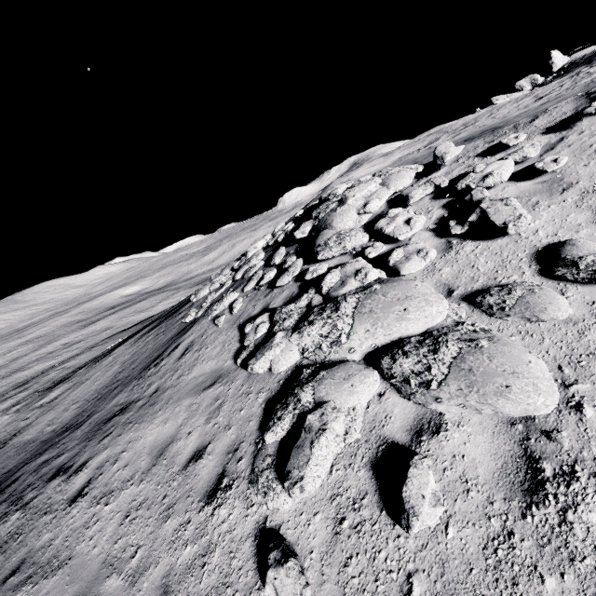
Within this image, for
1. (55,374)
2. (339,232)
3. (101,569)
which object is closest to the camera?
(101,569)

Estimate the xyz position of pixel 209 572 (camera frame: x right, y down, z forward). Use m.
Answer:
(-1.11, 3.45, 3.75)

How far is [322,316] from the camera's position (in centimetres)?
586

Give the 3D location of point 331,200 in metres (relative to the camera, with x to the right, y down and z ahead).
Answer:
(1.26, -3.72, 11.38)

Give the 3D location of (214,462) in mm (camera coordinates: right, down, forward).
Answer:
(-1422, 2805, 5086)

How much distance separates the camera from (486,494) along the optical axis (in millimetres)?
2916

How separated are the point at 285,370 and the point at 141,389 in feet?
20.6

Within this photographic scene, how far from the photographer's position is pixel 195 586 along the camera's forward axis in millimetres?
3699

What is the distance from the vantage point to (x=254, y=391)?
5.99 meters

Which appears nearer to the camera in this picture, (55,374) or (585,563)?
(585,563)

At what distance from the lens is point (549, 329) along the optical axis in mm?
3754

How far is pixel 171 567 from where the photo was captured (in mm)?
4062

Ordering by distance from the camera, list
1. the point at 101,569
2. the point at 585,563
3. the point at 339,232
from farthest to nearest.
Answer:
the point at 339,232
the point at 101,569
the point at 585,563

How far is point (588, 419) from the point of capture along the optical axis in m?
2.93

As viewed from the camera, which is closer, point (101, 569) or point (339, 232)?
point (101, 569)

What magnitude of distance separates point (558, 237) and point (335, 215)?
5601 mm

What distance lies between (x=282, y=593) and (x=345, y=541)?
0.80 metres

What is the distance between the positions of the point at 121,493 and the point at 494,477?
6414mm

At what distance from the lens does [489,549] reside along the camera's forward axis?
2629 millimetres

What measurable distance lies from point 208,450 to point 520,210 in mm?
6996

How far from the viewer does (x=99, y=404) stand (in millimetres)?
11219

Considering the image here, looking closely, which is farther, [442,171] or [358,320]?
[442,171]

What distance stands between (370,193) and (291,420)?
7.25m
